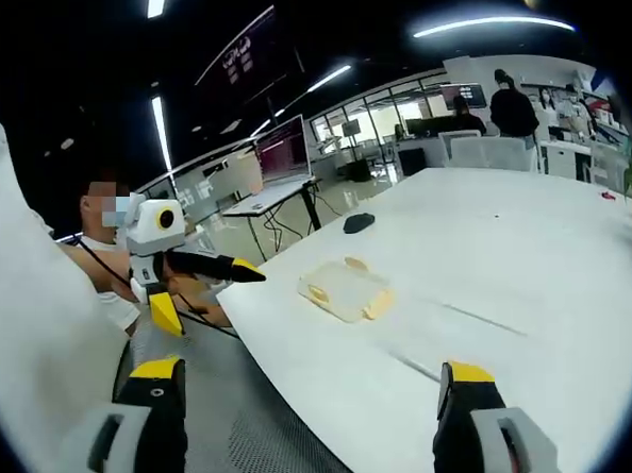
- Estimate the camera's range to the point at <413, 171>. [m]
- 3.92 metres
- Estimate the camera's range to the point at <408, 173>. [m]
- 4.04 metres
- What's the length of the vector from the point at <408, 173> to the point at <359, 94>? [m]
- 2.43 metres
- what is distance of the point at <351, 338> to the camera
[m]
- 0.29 metres
